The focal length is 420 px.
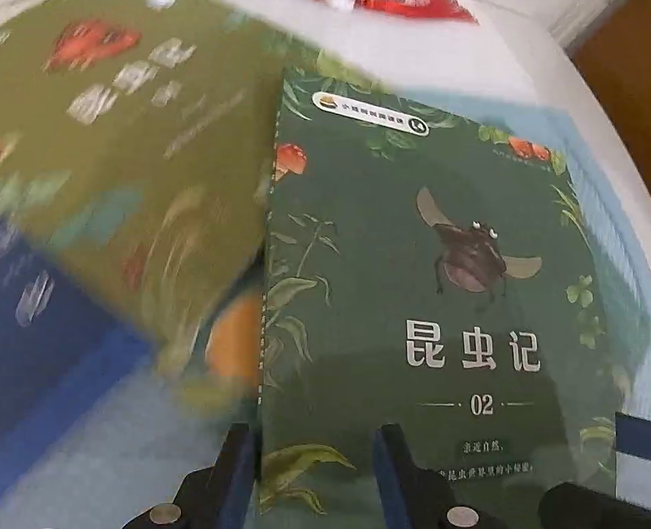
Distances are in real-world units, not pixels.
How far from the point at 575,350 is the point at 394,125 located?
119 millimetres

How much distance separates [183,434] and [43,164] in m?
0.117

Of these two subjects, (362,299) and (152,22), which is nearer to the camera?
(362,299)

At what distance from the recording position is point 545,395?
0.448 feet

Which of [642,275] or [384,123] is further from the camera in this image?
[642,275]

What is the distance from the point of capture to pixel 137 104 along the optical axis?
158mm

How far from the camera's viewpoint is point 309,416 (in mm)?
111

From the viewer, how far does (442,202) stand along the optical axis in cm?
15.6

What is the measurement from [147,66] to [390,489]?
7.63 inches

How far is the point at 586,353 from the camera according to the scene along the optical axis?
15.0 centimetres

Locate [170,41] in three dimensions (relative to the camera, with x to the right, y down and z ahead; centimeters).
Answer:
(-7.5, -11.5, 17.9)

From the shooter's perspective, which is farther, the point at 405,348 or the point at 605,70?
the point at 605,70

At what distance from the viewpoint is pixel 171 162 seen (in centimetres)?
15.0

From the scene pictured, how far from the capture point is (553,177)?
186 millimetres

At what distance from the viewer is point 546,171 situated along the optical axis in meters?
0.187

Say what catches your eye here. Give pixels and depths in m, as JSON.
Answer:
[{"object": "dark green beetle book", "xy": [445, 345], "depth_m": 0.132}]

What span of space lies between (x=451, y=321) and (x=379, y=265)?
31 millimetres

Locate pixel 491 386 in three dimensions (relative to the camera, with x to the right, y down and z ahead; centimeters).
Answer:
(5.8, 4.0, 13.1)
